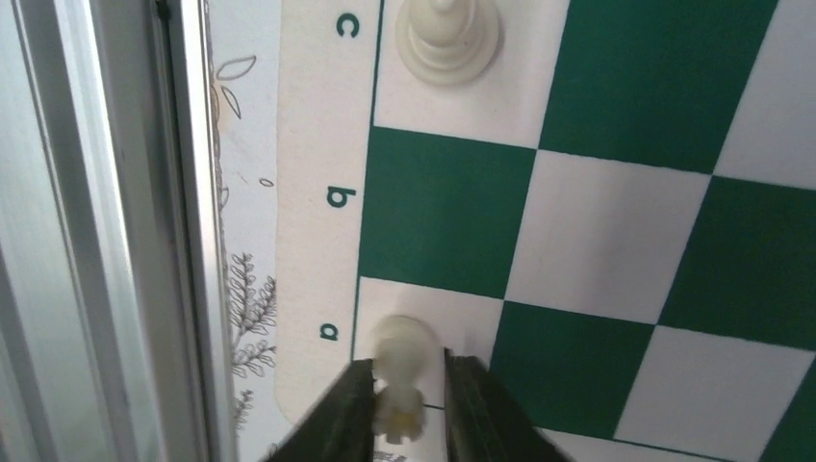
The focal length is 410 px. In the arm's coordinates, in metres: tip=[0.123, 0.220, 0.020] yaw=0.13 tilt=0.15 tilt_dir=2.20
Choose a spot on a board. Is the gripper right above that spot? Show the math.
Board: pixel (559, 206)
Going straight down, the gripper lands at: (420, 365)
Error right in the image ≈ 0.032 m
Error up in the image ≈ 0.038 m
Image right, in the arm's axes = (cos(yaw), sin(yaw)) = (cos(0.13), sin(0.13)) = (0.992, 0.130)
Image up, in the arm's axes = (-sin(yaw), cos(yaw)) = (-0.130, 0.992)
Move = error right × image right + error up × image up = 0.032 × (0.992, 0.130) + 0.038 × (-0.130, 0.992) = (0.027, 0.042) m
New position = tip + move = (0.123, 0.220) + (0.027, 0.042) = (0.150, 0.262) m
Length of the move = √(0.027² + 0.042²) = 0.050 m
Lined up (within 0.02 m)? 0.050 ≥ 0.02, so no
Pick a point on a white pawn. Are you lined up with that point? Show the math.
White pawn: pixel (446, 28)
Going straight down, the gripper lands at: (420, 365)
Error right in the image ≈ 0.006 m
Error up in the image ≈ 0.075 m
Image right, in the arm's axes = (cos(yaw), sin(yaw)) = (cos(0.13), sin(0.13)) = (0.992, 0.130)
Image up, in the arm's axes = (-sin(yaw), cos(yaw)) = (-0.130, 0.992)
Move = error right × image right + error up × image up = 0.006 × (0.992, 0.130) + 0.075 × (-0.130, 0.992) = (-0.004, 0.075) m
New position = tip + move = (0.123, 0.220) + (-0.004, 0.075) = (0.119, 0.295) m
Length of the move = √((-0.004)² + 0.075²) = 0.075 m
Lined up (within 0.02 m)? 0.075 ≥ 0.02, so no
